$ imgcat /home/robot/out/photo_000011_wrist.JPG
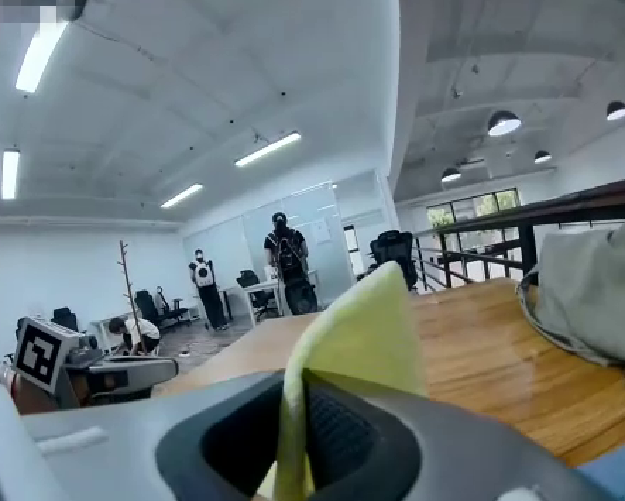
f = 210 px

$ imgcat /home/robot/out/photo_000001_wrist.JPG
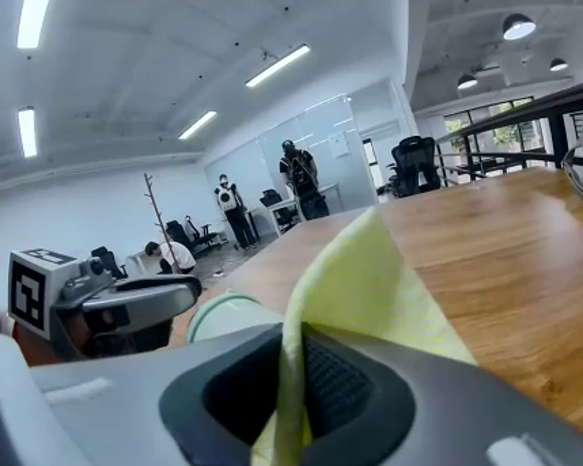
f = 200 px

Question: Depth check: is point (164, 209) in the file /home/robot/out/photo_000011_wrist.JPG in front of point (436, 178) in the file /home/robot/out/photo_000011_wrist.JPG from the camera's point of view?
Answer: Yes.

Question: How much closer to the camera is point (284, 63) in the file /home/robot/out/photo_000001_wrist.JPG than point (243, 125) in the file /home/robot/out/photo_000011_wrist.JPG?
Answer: 0.98 metres.

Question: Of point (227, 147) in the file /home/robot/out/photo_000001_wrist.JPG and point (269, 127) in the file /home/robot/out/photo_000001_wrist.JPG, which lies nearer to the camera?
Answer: Point (269, 127) in the file /home/robot/out/photo_000001_wrist.JPG.

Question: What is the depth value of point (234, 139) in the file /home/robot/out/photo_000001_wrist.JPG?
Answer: 4.83 metres.

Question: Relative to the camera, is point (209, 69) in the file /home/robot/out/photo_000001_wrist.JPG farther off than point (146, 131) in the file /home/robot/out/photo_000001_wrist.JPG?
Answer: No.

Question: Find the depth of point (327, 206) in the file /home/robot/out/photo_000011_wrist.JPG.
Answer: 4.23 metres.

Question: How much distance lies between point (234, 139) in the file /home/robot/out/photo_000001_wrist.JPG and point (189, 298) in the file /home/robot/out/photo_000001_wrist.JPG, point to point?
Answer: 5.44 metres.

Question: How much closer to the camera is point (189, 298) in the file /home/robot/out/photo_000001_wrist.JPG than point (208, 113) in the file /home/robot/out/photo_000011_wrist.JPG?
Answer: 2.85 metres.

